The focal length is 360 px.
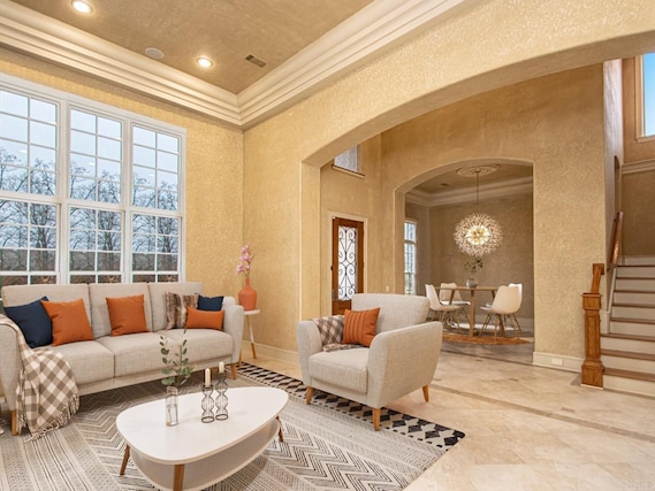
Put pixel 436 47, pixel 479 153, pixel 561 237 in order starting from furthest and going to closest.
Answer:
pixel 479 153 > pixel 561 237 > pixel 436 47

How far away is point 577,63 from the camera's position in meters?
2.92

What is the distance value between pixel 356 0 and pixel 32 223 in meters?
3.93

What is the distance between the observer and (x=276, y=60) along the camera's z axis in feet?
14.3

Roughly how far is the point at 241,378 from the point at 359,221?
336 cm

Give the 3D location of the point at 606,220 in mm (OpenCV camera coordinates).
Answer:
(3273, -298, 4408)

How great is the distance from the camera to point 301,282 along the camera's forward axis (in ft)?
15.4

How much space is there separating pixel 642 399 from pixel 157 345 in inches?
178

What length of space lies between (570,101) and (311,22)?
3382 mm

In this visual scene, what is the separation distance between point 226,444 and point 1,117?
3955mm

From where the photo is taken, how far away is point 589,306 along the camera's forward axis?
392 cm

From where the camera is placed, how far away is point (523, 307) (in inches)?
336

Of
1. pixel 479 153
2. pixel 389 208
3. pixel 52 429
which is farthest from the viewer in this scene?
pixel 389 208

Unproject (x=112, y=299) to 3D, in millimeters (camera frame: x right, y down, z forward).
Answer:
(-2180, 547, 3561)

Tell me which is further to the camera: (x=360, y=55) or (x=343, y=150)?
(x=343, y=150)

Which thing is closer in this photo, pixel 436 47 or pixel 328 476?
pixel 328 476

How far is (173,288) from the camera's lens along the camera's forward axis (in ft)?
13.7

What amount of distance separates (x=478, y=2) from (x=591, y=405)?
361 centimetres

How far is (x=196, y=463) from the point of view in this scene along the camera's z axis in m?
1.87

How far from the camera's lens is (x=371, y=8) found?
3497 millimetres

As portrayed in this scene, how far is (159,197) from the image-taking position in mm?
4641

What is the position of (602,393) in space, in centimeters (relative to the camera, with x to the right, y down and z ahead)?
(268, 145, 365)
